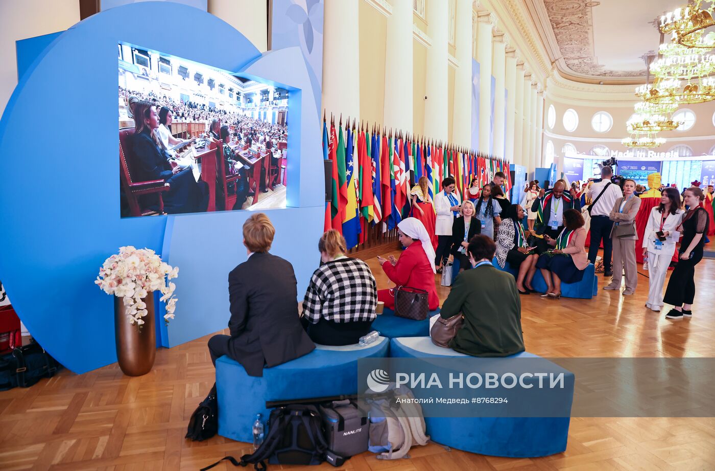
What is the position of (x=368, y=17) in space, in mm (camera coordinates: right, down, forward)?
(206, -4095, 9164)

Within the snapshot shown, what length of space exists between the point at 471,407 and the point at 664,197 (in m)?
4.65

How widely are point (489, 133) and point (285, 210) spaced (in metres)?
12.7

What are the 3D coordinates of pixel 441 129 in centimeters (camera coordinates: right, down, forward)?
(205, -259, 1197)

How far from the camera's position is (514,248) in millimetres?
6941

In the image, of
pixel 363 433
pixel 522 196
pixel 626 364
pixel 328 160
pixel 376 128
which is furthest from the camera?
pixel 522 196

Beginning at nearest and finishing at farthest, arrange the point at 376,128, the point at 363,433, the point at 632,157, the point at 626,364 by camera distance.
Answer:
the point at 363,433 < the point at 626,364 < the point at 376,128 < the point at 632,157

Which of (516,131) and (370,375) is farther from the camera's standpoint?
(516,131)

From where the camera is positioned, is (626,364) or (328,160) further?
(328,160)

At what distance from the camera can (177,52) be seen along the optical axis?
14.0 feet

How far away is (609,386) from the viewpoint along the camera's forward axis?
3.74 m

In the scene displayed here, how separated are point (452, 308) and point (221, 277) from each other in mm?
2592

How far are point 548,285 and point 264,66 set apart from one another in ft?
15.3

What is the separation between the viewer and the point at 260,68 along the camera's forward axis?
5211mm

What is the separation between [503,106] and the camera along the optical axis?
695 inches

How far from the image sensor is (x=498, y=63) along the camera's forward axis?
57.2 ft

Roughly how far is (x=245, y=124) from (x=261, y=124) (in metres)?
0.28

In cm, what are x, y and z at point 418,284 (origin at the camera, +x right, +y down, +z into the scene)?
(52, 42, 415)

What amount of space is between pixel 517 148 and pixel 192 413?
2038 cm

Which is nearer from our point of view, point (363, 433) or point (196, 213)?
point (363, 433)

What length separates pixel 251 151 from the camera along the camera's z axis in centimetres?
531

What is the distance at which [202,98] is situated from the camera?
4625 mm

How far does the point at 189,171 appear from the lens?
178 inches
